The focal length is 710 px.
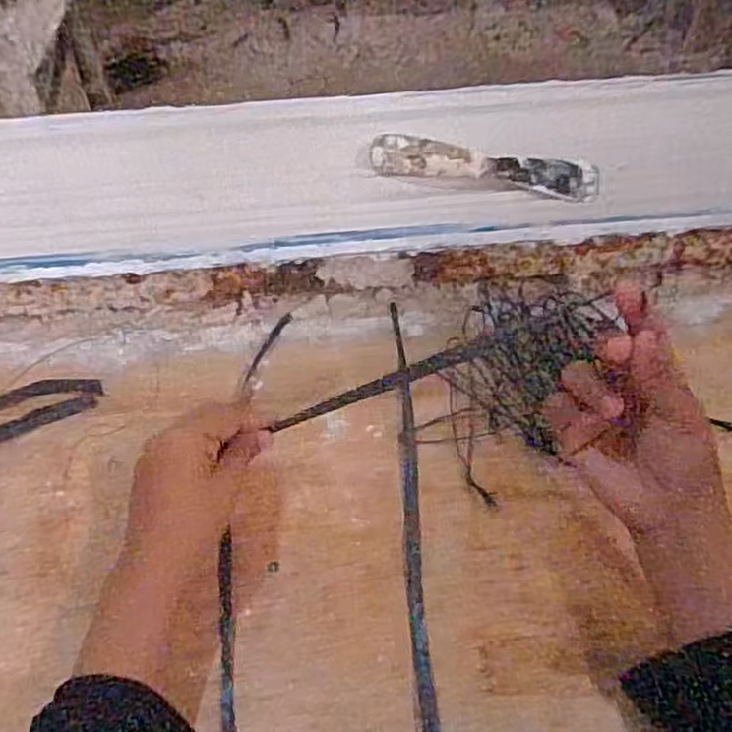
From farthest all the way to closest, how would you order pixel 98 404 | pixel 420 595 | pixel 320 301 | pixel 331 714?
1. pixel 320 301
2. pixel 98 404
3. pixel 420 595
4. pixel 331 714

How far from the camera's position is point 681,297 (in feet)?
1.945

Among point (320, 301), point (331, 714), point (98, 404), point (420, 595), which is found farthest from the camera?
point (320, 301)

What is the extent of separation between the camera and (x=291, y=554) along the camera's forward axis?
45.0 cm

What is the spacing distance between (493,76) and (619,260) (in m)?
2.001

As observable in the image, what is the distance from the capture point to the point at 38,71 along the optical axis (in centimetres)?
139.2

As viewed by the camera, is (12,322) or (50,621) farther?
(12,322)

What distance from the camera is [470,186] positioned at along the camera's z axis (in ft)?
1.873

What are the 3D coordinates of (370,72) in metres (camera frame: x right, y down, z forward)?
(0.010, -0.953, 2.388)

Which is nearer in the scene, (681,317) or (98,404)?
(98,404)

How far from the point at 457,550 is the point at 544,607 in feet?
0.205

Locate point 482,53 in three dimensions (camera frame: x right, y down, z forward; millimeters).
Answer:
(367, -991, 2359)

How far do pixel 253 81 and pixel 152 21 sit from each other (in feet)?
1.149

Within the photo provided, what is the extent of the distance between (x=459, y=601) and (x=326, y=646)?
0.285ft

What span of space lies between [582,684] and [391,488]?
0.164 m

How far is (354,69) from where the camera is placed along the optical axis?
237.6 cm

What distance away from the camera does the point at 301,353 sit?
551mm

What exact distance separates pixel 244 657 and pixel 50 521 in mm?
164

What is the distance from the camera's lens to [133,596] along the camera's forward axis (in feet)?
1.268

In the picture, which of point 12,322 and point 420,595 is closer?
point 420,595

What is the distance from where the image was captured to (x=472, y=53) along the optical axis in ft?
7.745

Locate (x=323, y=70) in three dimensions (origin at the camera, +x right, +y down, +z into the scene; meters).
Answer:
(-0.143, -0.959, 2.378)

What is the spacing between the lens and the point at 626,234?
1.812 feet
